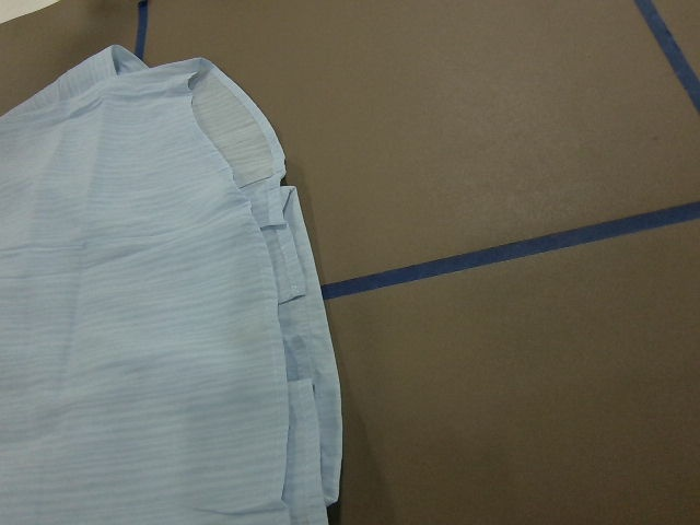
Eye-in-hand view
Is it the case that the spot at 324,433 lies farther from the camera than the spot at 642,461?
yes

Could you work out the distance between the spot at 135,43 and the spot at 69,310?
about 27.3 cm

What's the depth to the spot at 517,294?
about 28.2 cm

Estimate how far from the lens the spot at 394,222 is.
about 32.3 cm

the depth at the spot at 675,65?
about 32.2 cm

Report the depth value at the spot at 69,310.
about 34.8 cm

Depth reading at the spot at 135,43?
about 47.7 cm

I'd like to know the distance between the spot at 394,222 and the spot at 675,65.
about 20.6 cm

